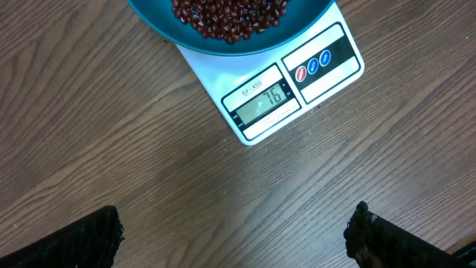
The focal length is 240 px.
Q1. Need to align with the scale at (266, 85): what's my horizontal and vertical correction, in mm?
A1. Go 29mm right and 8mm up.

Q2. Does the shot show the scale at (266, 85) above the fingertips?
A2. Yes.

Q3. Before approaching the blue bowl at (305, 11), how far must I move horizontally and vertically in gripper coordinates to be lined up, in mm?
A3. Move the gripper 53mm right and 76mm up.

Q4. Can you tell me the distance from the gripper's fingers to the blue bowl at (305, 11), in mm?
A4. Looks like 172mm.

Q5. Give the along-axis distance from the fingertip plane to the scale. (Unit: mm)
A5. 175mm.

